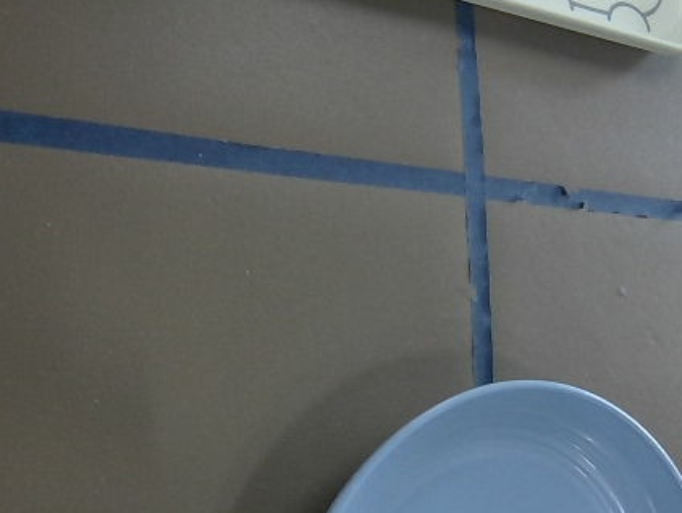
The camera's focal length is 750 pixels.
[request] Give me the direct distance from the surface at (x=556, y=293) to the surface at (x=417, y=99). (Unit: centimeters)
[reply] Straight line: 10.1 cm.
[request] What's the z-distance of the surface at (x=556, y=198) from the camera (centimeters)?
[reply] 32.7 cm, roughly.
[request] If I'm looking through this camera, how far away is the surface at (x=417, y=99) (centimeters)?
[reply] Maybe 30.2 cm.
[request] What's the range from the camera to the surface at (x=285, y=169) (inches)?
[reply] I'd say 10.7 in.
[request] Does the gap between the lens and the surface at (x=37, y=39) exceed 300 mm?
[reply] No
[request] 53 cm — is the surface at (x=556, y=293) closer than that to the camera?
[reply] Yes
